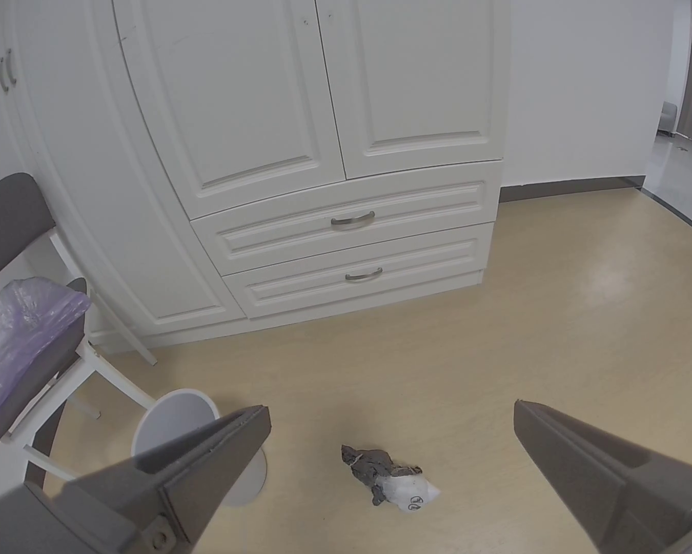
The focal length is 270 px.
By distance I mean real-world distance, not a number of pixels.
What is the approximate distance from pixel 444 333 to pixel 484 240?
1.004ft

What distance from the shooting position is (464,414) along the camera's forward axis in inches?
21.89

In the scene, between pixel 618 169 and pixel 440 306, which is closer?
pixel 440 306

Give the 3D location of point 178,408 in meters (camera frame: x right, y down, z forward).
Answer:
(-0.376, 0.283, 0.508)

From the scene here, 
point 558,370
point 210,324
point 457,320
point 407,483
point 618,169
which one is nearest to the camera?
point 407,483

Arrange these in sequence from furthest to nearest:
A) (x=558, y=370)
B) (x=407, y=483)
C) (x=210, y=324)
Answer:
(x=210, y=324), (x=558, y=370), (x=407, y=483)

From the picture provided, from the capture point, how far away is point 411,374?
26.49 inches

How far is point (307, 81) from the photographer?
1.469ft

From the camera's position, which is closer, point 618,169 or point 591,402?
point 591,402

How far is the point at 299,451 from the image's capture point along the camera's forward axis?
58.2 centimetres

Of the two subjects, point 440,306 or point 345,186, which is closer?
point 345,186

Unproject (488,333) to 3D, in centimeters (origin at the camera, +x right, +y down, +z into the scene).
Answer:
(41.8, 16.9, 70.5)

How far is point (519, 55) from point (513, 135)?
1.229ft

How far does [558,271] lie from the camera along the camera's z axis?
0.81 m

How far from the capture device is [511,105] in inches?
36.40

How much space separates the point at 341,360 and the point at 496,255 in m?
0.72

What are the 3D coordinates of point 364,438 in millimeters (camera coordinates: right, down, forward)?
(36, 383, 575)

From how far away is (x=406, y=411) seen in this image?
60.3cm

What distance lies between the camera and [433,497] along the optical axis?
391 millimetres

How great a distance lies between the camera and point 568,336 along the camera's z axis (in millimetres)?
619

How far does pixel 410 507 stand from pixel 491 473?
0.641 ft

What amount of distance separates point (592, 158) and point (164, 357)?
2.33 meters

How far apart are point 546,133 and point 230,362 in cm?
169.7
